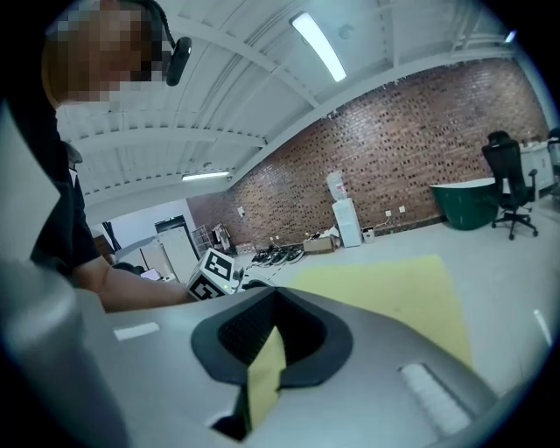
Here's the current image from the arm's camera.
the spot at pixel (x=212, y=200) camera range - 17.9 ft.
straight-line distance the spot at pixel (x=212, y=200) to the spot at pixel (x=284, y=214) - 12.7 ft.
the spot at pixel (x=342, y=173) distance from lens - 7.2 ft.
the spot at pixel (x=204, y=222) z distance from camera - 22.5 ft.
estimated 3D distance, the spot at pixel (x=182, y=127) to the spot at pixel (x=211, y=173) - 4.3 ft.
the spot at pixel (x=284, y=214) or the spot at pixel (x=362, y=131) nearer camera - The spot at pixel (x=362, y=131).
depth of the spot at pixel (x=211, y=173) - 9.2 ft.
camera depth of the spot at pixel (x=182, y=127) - 5.1 ft.
